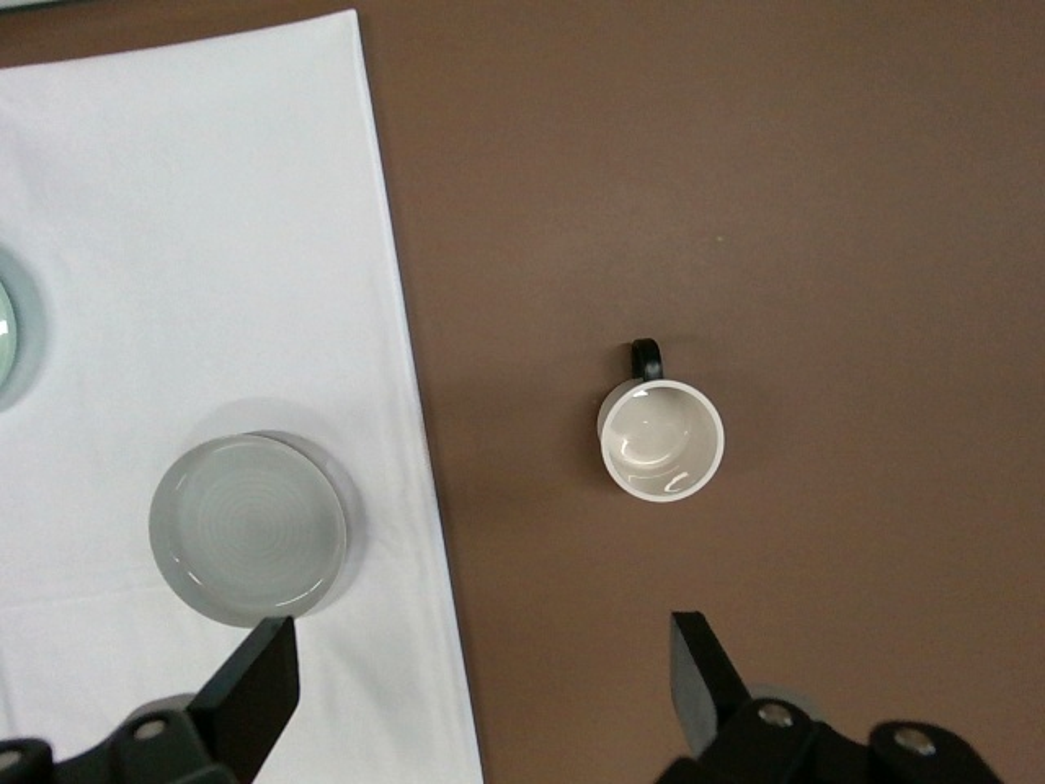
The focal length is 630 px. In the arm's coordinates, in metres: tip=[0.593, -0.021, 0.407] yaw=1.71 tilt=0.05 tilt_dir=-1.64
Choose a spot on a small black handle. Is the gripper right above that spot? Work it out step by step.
Small black handle: pixel (647, 360)
Going straight down, the gripper lands at: (530, 412)
Error right in the picture ≈ 0.097 m
Error up in the picture ≈ 0.048 m
Picture right, in the arm's axes = (cos(yaw), sin(yaw)) = (cos(1.71), sin(1.71)) = (-0.139, 0.990)
Picture up, in the arm's axes = (-sin(yaw), cos(yaw)) = (-0.990, -0.139)
Move = error right × picture right + error up × picture up = 0.097 × (-0.139, 0.990) + 0.048 × (-0.990, -0.139) = (-0.061, 0.089) m
New position = tip + move = (0.593, -0.021) + (-0.061, 0.089) = (0.532, 0.068) m
Length of the move = √((-0.061)² + 0.089²) = 0.108 m
Lined up (within 0.02 m)? 0.108 ≥ 0.02, so no
